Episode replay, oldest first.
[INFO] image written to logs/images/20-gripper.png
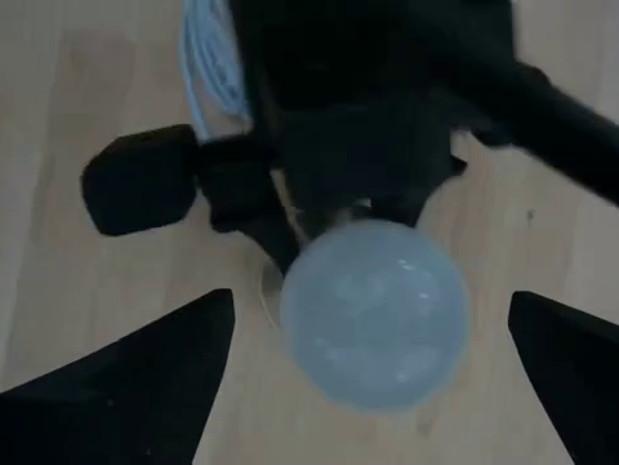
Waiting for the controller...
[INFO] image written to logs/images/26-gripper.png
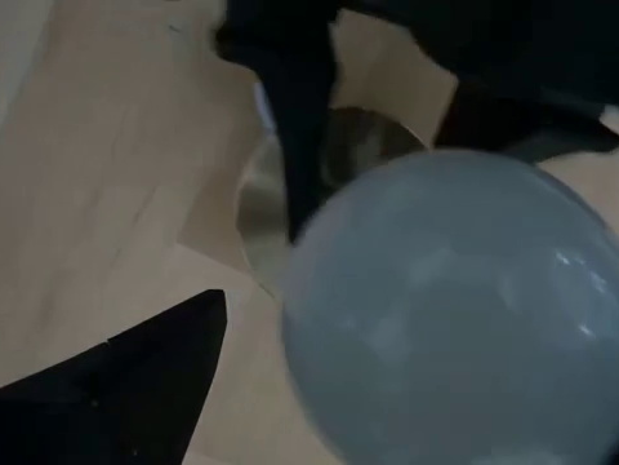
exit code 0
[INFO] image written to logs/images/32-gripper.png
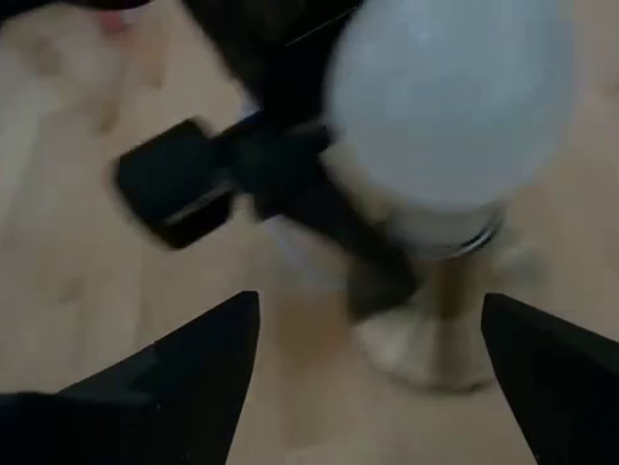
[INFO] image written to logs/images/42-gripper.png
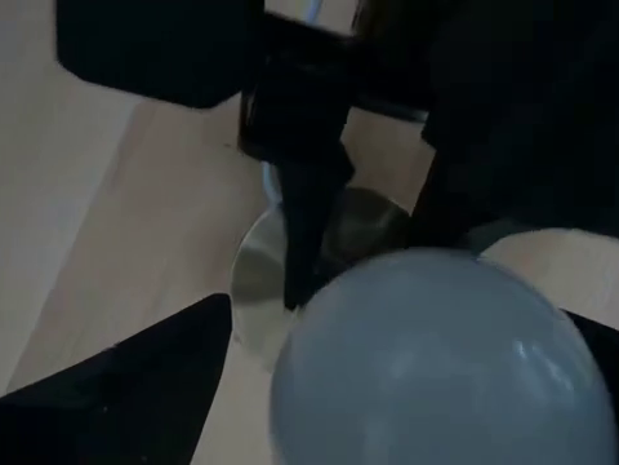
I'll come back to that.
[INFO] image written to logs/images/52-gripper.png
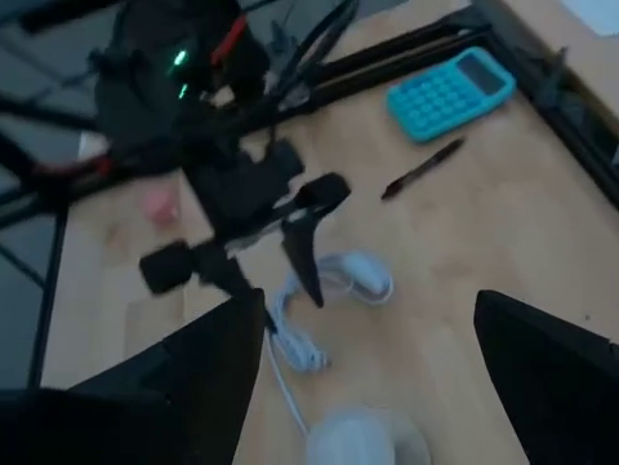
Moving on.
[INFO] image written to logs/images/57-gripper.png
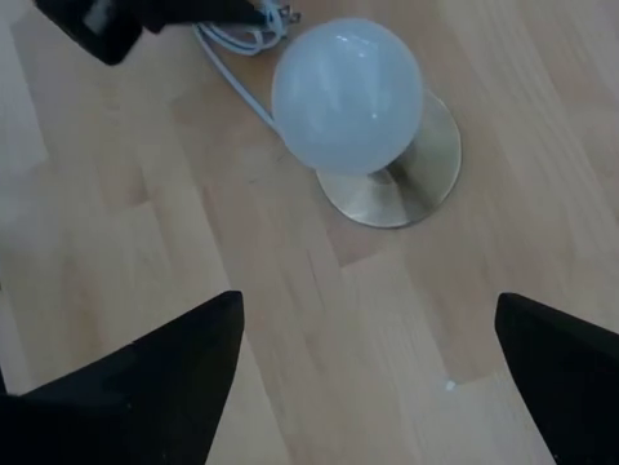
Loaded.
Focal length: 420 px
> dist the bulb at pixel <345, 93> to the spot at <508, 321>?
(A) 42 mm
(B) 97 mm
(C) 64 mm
B
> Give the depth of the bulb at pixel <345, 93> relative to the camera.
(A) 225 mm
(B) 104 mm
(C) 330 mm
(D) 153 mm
D
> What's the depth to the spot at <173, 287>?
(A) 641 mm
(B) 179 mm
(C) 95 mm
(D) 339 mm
D
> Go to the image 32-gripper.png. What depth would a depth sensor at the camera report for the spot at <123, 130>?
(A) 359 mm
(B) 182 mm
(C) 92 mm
A
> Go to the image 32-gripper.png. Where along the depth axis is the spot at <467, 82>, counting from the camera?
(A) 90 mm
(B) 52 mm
A
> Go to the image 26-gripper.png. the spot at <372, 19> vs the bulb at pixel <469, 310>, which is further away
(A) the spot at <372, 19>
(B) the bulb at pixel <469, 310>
A
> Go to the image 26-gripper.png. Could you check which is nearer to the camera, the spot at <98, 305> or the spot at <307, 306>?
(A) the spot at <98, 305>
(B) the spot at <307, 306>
B
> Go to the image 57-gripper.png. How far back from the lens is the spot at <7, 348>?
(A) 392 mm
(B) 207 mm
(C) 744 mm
A
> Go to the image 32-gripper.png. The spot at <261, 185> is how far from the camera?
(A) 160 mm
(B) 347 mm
A
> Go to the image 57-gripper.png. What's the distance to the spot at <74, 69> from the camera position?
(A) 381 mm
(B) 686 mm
A
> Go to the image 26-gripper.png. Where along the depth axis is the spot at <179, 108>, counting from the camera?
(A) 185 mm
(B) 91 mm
A
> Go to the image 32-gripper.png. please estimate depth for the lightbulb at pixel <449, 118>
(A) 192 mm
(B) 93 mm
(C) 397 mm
B
